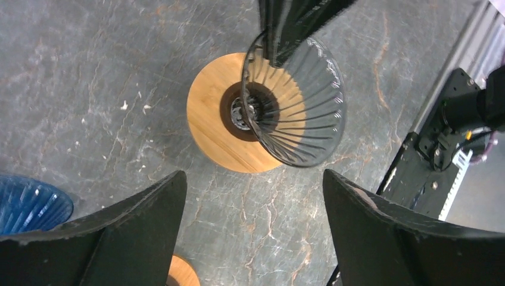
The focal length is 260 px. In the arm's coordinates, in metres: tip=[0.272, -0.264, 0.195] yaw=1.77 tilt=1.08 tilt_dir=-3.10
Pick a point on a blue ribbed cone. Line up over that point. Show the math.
Blue ribbed cone: pixel (36, 205)
Where the gripper would land: (213, 184)
Offset right in the image: about -0.174 m
Offset up in the image: about -0.020 m
Image right, in the arm's axes = (cos(yaw), sin(yaw)) = (cos(1.77), sin(1.77)) = (-0.198, 0.980)
Image up, in the arm's axes = (-sin(yaw), cos(yaw)) = (-0.980, -0.198)
Move = offset right * image right + offset up * image up = -0.174 * (-0.198, 0.980) + (-0.020) * (-0.980, -0.198) = (0.054, -0.167) m
Goal = tip + move = (0.272, -0.264) + (0.054, -0.167) = (0.326, -0.431) m
Length of the move = sqrt(0.054^2 + (-0.167)^2) = 0.176 m
Lined up to begin with (within 0.02 m)? 0.176 >= 0.02, so no
